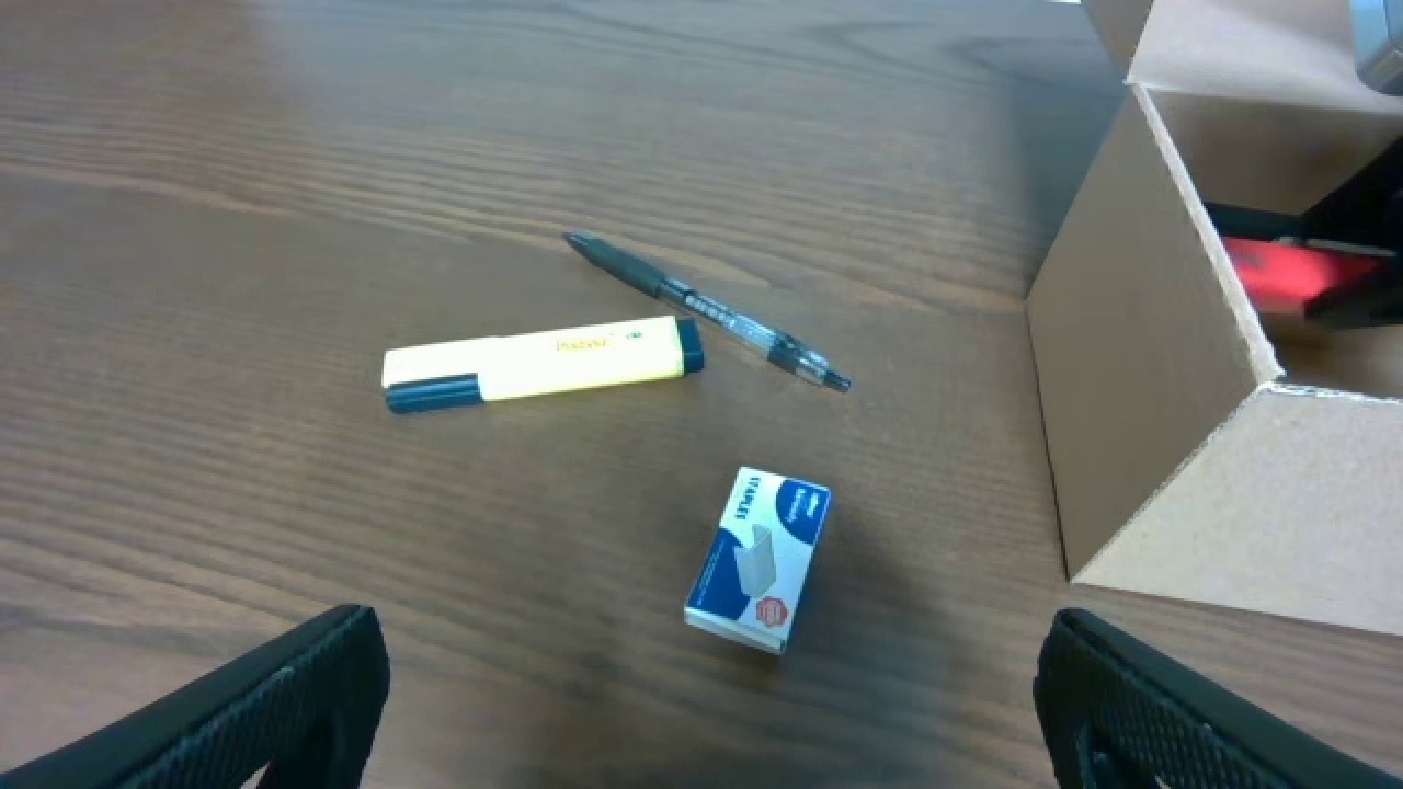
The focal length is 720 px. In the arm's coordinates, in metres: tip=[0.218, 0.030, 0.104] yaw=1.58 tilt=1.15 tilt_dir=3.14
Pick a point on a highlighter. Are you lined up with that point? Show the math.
Highlighter: at (478, 371)
Spot straight below the gripper: below the image
Gap right in the image: about -0.079 m
Gap up in the image: about 0.137 m
Image right, in the arm's axes = (cos(yaw), sin(yaw)) = (cos(1.58), sin(1.58)) = (-0.009, 1.000)
Image up, in the arm's axes = (-sin(yaw), cos(yaw)) = (-1.000, -0.009)
Move = gap right * image right + gap up * image up = -0.079 * (-0.009, 1.000) + 0.137 * (-1.000, -0.009) = (-0.136, -0.080) m
Target = tip + move = (0.218, 0.030) + (-0.136, -0.080) = (0.082, -0.050) m
Length of the move = sqrt((-0.136)^2 + (-0.080)^2) = 0.158 m
Lined up (within 0.02 m)? 0.158 >= 0.02, so no
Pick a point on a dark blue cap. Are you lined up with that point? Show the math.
Dark blue cap: at (441, 393)
Spot straight below the gripper: below the image
Gap right in the image: about -0.092 m
Gap up in the image: about 0.130 m
Image right, in the arm's axes = (cos(yaw), sin(yaw)) = (cos(1.58), sin(1.58)) = (-0.009, 1.000)
Image up, in the arm's axes = (-sin(yaw), cos(yaw)) = (-1.000, -0.009)
Move = gap right * image right + gap up * image up = -0.092 * (-0.009, 1.000) + 0.130 * (-1.000, -0.009) = (-0.129, -0.093) m
Target = tip + move = (0.218, 0.030) + (-0.129, -0.093) = (0.089, -0.063) m
Length of the move = sqrt((-0.129)^2 + (-0.093)^2) = 0.159 m
Lined up (within 0.02 m)? 0.159 >= 0.02, so no
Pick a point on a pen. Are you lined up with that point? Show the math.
Pen: at (781, 349)
Spot straight below the gripper: below the image
Gap right in the image: about 0.032 m
Gap up in the image: about 0.159 m
Image right, in the arm's axes = (cos(yaw), sin(yaw)) = (cos(1.58), sin(1.58)) = (-0.009, 1.000)
Image up, in the arm's axes = (-sin(yaw), cos(yaw)) = (-1.000, -0.009)
Move = gap right * image right + gap up * image up = 0.032 * (-0.009, 1.000) + 0.159 * (-1.000, -0.009) = (-0.159, 0.031) m
Target = tip + move = (0.218, 0.030) + (-0.159, 0.031) = (0.059, 0.061) m
Length of the move = sqrt((-0.159)^2 + 0.031^2) = 0.162 m
Lined up (within 0.02 m)? 0.162 >= 0.02, so no
